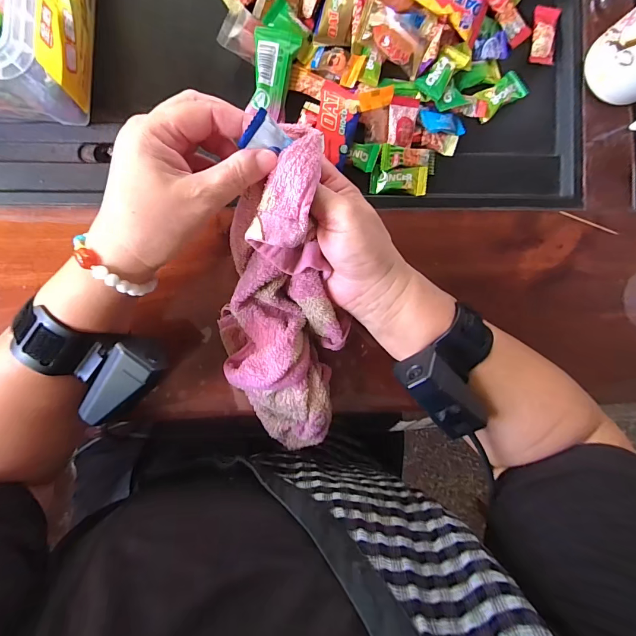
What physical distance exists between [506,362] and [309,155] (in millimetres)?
206

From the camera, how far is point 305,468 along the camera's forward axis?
315 millimetres

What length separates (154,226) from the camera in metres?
0.194

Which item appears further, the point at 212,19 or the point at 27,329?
the point at 212,19

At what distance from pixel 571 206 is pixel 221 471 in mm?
396

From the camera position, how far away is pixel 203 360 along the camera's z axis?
12.22 inches

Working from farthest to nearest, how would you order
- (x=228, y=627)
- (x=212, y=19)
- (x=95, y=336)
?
(x=212, y=19)
(x=95, y=336)
(x=228, y=627)

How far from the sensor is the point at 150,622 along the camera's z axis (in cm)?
18.3

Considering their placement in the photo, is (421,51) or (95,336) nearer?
(95,336)

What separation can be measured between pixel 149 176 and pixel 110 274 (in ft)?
0.202

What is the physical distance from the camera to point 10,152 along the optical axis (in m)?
0.286

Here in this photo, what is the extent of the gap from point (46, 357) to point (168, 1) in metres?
0.324

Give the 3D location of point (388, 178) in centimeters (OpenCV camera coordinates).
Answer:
(6.3, -12.9, 32.4)

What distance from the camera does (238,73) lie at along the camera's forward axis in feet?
1.003

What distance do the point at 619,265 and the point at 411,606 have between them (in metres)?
0.364

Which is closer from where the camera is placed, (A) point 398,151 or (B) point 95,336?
(B) point 95,336

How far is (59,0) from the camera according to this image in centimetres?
21.8

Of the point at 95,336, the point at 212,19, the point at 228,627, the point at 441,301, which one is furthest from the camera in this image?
the point at 212,19

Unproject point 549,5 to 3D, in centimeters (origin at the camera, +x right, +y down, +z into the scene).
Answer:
(22.6, -31.0, 35.1)

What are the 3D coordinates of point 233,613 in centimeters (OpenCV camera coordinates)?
(-4.7, 15.8, 20.3)

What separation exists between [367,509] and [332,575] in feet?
0.176

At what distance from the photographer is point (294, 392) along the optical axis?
28.1cm

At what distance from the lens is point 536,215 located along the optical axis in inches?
13.62
